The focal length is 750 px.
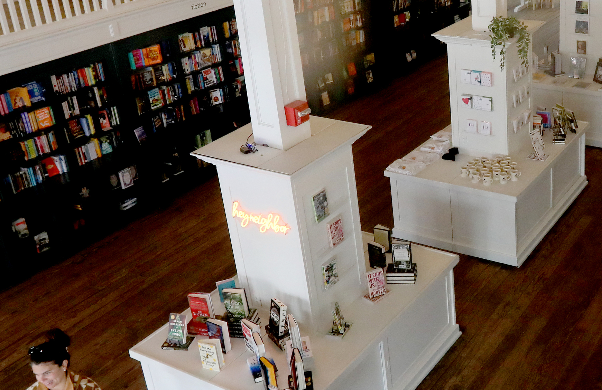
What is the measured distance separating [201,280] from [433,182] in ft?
8.61

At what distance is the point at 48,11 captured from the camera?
826cm

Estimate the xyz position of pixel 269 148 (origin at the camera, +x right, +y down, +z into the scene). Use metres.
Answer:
(-0.21, -0.34, 5.57)

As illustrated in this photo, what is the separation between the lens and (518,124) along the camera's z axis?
7.89 meters

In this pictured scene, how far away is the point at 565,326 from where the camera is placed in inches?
251

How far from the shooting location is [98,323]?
24.8 ft

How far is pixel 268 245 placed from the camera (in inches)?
223

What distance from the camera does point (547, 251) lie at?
7.53 meters

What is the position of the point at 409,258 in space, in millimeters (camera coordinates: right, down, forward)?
(911, 524, 6148)

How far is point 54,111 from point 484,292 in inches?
203

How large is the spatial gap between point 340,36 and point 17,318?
6958 mm

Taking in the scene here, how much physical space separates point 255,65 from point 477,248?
3.34 metres

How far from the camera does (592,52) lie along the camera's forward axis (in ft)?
32.7

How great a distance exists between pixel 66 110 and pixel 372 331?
5.02 meters

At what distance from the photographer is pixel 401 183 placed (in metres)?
8.01

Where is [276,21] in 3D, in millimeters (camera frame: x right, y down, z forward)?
(-155, -1229, 5397)

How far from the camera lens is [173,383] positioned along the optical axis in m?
5.63
